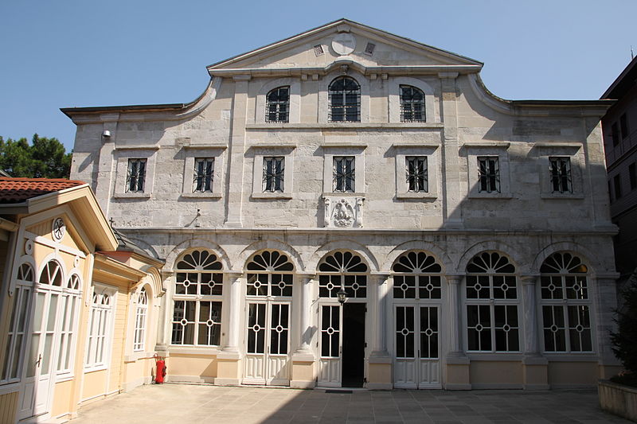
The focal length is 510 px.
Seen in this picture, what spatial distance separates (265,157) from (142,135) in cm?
405

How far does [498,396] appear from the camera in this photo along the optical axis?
12883mm

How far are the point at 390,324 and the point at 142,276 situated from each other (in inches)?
268

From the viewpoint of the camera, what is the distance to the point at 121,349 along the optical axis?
1250 cm

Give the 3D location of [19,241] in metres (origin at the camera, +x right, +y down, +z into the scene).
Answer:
(-4.61, 0.45, 7.86)

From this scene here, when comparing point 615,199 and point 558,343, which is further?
point 615,199

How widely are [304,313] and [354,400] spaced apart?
2.91m

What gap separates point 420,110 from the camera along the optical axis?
52.0ft

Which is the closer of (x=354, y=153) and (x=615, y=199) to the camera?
(x=354, y=153)

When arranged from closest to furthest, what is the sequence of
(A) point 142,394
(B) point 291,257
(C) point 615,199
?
(A) point 142,394 → (B) point 291,257 → (C) point 615,199

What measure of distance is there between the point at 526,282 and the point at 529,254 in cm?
80

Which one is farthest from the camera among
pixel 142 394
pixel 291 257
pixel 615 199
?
pixel 615 199

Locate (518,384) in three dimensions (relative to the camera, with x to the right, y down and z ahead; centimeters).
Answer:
(546, 471, 1390)

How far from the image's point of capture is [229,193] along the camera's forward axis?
50.3 ft

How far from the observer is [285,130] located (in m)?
15.7

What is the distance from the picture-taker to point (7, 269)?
7695 mm

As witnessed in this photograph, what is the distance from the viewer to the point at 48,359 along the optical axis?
29.6ft

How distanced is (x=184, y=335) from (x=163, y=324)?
0.67 m

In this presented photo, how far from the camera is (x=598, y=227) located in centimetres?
1454

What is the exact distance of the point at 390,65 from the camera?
52.4 ft

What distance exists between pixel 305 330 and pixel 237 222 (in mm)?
3700

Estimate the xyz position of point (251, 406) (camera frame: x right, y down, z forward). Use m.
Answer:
(-1.50, 4.35, 11.38)

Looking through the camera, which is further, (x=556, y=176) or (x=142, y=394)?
(x=556, y=176)
